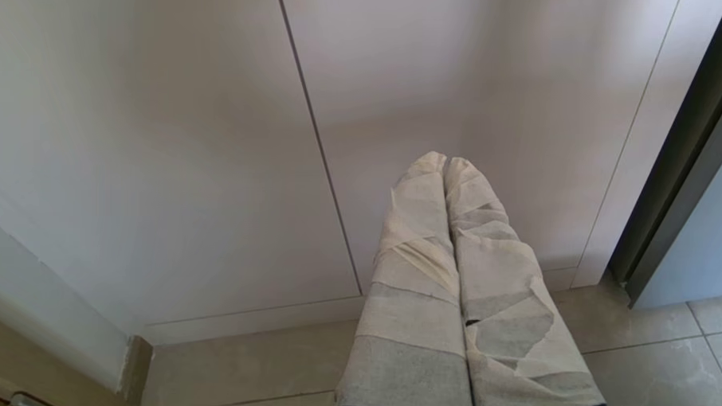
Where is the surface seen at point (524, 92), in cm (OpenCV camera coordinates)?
(21.7, -14.7, 68.5)

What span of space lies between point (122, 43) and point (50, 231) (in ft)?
1.182

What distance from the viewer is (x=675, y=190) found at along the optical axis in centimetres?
83.9

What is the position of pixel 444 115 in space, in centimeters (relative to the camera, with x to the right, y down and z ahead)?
(11.2, -11.9, 70.5)

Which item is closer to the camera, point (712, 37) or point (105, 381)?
point (712, 37)

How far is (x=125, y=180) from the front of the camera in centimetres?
73.4

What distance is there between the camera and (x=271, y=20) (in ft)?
1.872

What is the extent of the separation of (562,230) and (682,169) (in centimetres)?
23.3

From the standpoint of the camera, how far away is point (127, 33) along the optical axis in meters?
0.566

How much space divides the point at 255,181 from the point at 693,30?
61.2cm

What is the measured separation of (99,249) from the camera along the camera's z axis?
0.841 m

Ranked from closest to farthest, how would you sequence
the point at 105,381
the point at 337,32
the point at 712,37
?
1. the point at 337,32
2. the point at 712,37
3. the point at 105,381

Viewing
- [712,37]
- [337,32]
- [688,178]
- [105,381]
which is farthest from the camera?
[105,381]

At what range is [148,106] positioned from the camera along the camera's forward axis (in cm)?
64.3

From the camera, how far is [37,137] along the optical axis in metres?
0.659

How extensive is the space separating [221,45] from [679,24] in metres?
0.549

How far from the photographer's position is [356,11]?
57.1cm

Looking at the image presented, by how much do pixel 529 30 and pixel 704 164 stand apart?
1.236 feet

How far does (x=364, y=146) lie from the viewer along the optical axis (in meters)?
0.737

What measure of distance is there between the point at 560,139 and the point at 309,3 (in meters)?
0.422

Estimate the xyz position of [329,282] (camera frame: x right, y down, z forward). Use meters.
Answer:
(-0.060, 0.151, 1.013)

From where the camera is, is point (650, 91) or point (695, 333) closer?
point (650, 91)

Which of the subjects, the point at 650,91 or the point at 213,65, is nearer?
the point at 213,65
